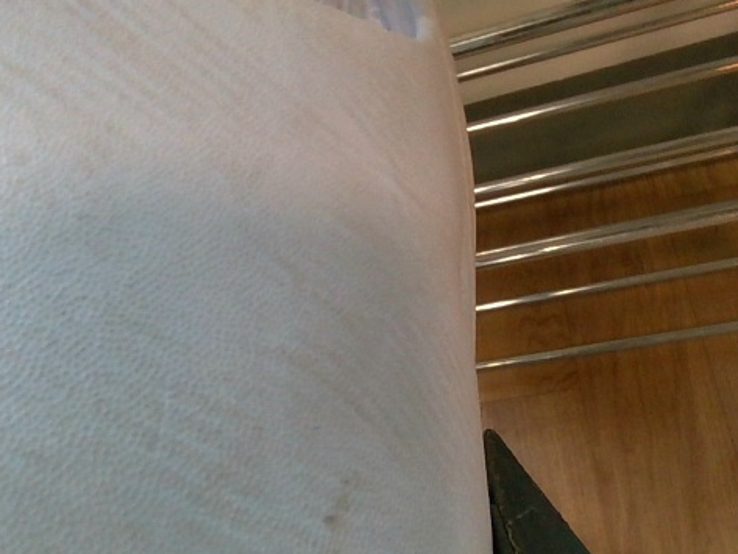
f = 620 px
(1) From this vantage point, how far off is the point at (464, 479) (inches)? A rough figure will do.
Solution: 3in
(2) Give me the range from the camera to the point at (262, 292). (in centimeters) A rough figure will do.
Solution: 6cm
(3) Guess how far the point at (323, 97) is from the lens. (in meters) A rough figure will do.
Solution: 0.08m
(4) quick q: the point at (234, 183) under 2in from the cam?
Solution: No
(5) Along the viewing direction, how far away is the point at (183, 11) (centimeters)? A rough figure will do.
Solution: 7cm
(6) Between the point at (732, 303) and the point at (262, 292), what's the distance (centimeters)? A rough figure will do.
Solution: 55cm
